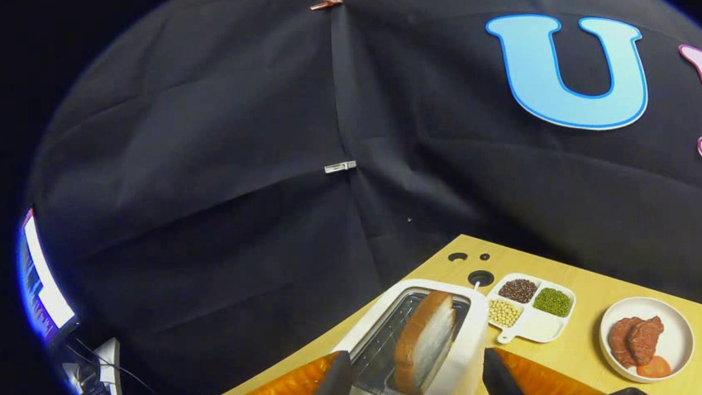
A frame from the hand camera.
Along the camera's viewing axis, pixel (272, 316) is 0.769 m out.
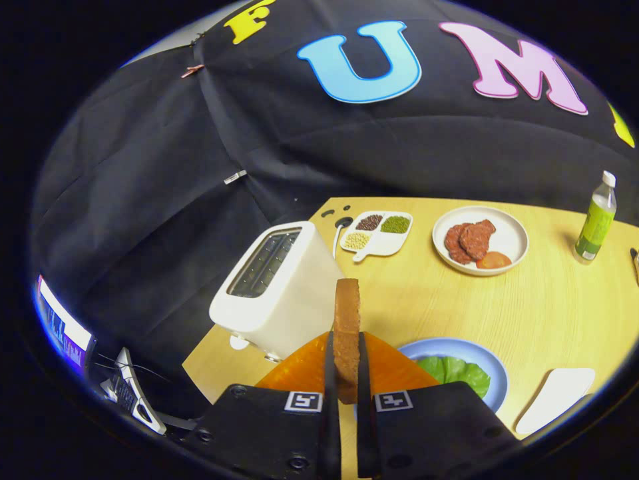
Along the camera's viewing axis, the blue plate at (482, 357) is 0.178 m out.
